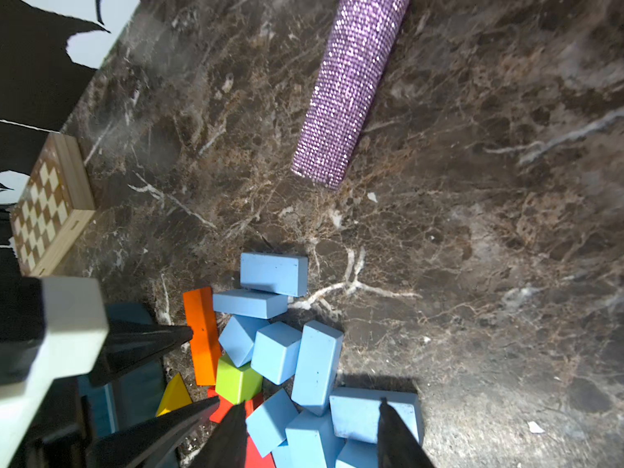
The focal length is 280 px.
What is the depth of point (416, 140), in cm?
18.0
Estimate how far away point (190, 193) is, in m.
0.297
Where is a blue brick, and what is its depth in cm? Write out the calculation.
Location: (322, 339)
Endpoints: (308, 409), (325, 324)
Apparent span = √((325 − 308)² + (409 − 324)²) = 87 px
Real span ≈ 6.4 cm
Depth = focal length × real span / apparent span = 280 × 6.4 / 87 = 20.6 cm
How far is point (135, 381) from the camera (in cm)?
29.9
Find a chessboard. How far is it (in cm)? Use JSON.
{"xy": [55, 207], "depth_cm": 40.5}
